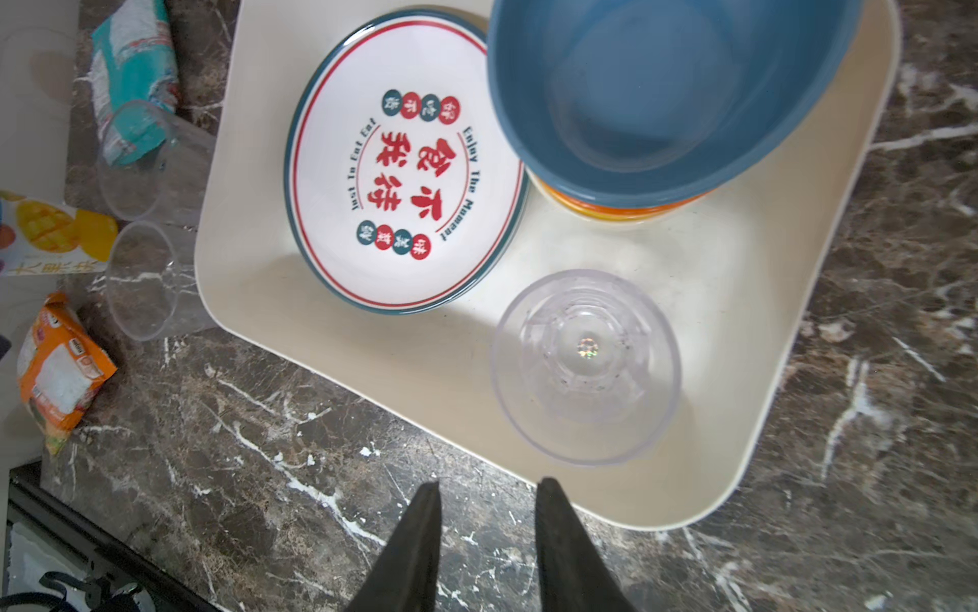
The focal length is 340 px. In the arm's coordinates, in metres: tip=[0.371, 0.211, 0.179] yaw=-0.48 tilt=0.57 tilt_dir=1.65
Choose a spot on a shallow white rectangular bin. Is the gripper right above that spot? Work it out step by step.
Shallow white rectangular bin: at (725, 262)
Spot straight below the gripper: (557, 378)
Gap right in the image: about 0.104 m
Gap up in the image: about 0.075 m
Image right, in the arm's axes = (cos(yaw), sin(yaw)) = (cos(-0.48), sin(-0.48)) = (0.887, -0.462)
Image up, in the arm's axes = (-sin(yaw), cos(yaw)) = (0.462, 0.887)
Move = gap right * image right + gap up * image up = 0.104 * (0.887, -0.462) + 0.075 * (0.462, 0.887) = (0.127, 0.018) m
Target = tip + move = (0.371, 0.211) + (0.127, 0.018) = (0.498, 0.229) m
Length of the move = sqrt(0.127^2 + 0.018^2) = 0.128 m
Lined up (within 0.02 m)? 0.128 >= 0.02, so no
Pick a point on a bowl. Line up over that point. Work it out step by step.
Bowl: at (647, 96)
Spot straight below the gripper: (557, 378)
Gap right in the image: about 0.050 m
Gap up in the image: about 0.136 m
Image right, in the arm's axes = (cos(yaw), sin(yaw)) = (cos(-0.48), sin(-0.48)) = (0.887, -0.462)
Image up, in the arm's axes = (-sin(yaw), cos(yaw)) = (0.462, 0.887)
Move = gap right * image right + gap up * image up = 0.050 * (0.887, -0.462) + 0.136 * (0.462, 0.887) = (0.107, 0.098) m
Target = tip + move = (0.371, 0.211) + (0.107, 0.098) = (0.478, 0.309) m
Length of the move = sqrt(0.107^2 + 0.098^2) = 0.145 m
Already lined up (within 0.02 m)? 0.145 >= 0.02, so no
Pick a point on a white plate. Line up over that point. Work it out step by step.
White plate: at (405, 181)
Spot straight below the gripper: (557, 378)
Gap right in the image: about -0.111 m
Gap up in the image: about 0.138 m
Image right, in the arm's axes = (cos(yaw), sin(yaw)) = (cos(-0.48), sin(-0.48)) = (0.887, -0.462)
Image up, in the arm's axes = (-sin(yaw), cos(yaw)) = (0.462, 0.887)
Move = gap right * image right + gap up * image up = -0.111 * (0.887, -0.462) + 0.138 * (0.462, 0.887) = (-0.035, 0.174) m
Target = tip + move = (0.371, 0.211) + (-0.035, 0.174) = (0.336, 0.385) m
Length of the move = sqrt((-0.035)^2 + 0.174^2) = 0.177 m
Already lined up (within 0.02 m)? 0.177 >= 0.02, so no
